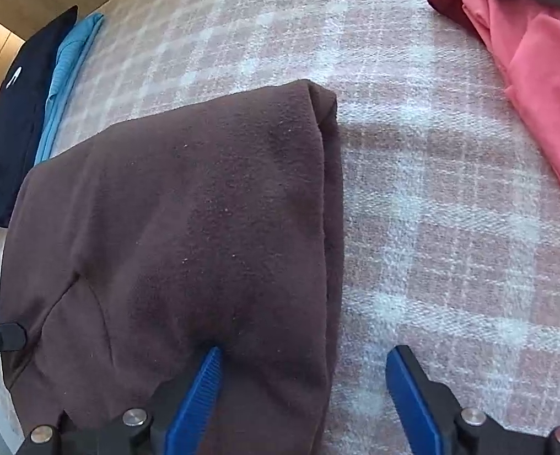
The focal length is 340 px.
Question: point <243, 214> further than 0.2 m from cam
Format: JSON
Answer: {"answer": false}

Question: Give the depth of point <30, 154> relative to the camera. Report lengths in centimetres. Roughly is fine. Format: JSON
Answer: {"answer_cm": 28}

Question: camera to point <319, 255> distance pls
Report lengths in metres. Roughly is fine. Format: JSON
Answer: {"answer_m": 0.11}

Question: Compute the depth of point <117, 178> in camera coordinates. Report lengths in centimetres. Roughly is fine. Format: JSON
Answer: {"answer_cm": 14}

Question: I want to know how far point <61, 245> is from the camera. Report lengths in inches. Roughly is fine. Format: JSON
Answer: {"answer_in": 6}

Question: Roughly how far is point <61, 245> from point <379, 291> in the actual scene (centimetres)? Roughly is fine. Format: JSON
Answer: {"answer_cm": 16}

